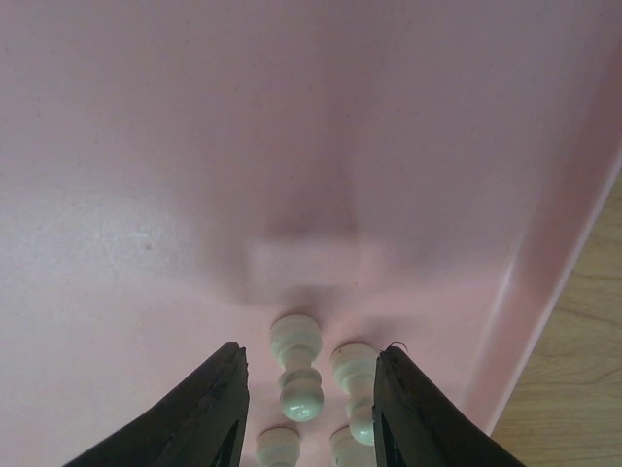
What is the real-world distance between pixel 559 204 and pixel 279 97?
0.08m

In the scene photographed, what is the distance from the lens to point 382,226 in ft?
0.34

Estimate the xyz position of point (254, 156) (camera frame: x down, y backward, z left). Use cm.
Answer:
(-1.8, -8.9, 1.3)

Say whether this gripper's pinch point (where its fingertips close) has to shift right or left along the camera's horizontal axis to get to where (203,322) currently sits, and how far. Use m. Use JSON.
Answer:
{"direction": "left", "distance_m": 0.033}

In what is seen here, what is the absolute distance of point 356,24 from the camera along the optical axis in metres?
0.08

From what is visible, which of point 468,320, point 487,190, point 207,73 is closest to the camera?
point 207,73

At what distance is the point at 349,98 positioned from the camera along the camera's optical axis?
8.4 cm

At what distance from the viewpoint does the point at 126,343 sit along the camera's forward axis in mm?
113

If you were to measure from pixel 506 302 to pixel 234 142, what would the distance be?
0.09 meters

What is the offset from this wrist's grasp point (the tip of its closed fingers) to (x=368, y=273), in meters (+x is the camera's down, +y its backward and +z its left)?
(-0.022, -0.014, -0.015)

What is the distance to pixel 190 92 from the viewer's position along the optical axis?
0.08 meters

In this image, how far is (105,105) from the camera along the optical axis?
3.14 inches

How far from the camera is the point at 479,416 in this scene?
0.443 ft

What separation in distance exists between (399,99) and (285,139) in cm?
2.7

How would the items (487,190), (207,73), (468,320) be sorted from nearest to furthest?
1. (207,73)
2. (487,190)
3. (468,320)

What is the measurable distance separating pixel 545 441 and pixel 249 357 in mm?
142

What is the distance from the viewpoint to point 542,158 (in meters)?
0.10

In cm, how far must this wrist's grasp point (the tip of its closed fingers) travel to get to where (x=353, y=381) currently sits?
2.4

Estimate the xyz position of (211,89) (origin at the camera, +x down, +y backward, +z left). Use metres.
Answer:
(-0.030, -0.080, 0.021)

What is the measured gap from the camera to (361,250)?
10.5cm

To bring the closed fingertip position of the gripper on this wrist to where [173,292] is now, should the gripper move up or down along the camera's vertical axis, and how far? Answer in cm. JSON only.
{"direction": "up", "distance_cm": 1.7}

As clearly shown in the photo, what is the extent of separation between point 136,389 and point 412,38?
128 mm

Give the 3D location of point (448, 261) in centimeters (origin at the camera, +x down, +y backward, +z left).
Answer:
(0.8, -11.0, -4.0)

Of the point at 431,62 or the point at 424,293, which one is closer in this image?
the point at 431,62

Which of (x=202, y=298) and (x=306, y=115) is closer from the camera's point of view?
(x=306, y=115)

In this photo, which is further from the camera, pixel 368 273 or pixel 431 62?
pixel 368 273

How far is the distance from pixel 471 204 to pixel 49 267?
0.11 m
